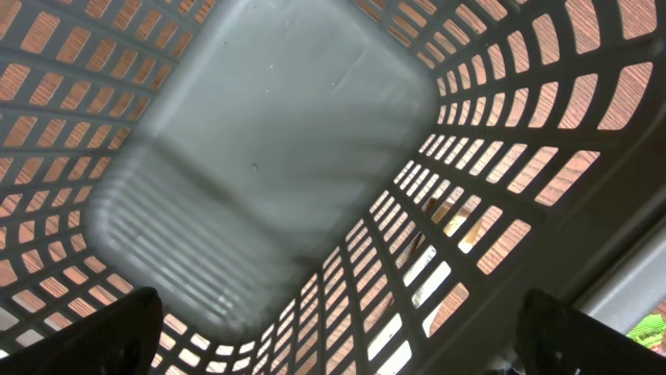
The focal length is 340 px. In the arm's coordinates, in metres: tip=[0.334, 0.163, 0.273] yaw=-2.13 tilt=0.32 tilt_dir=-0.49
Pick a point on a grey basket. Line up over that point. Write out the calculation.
Grey basket: at (512, 206)
Spot straight below the gripper: (338, 186)
Gap right in the image: about 0.080 m
Gap up in the image: about 0.018 m (as if seen from straight overhead; perspective puts the point's pixel below the landing spot)
Image right, in the arm's axes = (cos(yaw), sin(yaw)) = (cos(-2.13), sin(-2.13)) = (-0.531, -0.848)
Image up, in the arm's axes = (-sin(yaw), cos(yaw)) = (0.848, -0.531)
Move = gap right * image right + gap up * image up = 0.080 * (-0.531, -0.848) + 0.018 * (0.848, -0.531) = (-0.027, -0.077) m
New position = tip + move = (0.334, 0.163) + (-0.027, -0.077) = (0.307, 0.086) m
Length of the move = sqrt((-0.027)^2 + (-0.077)^2) = 0.082 m
Lined up to begin with (within 0.02 m)? 0.082 >= 0.02, so no
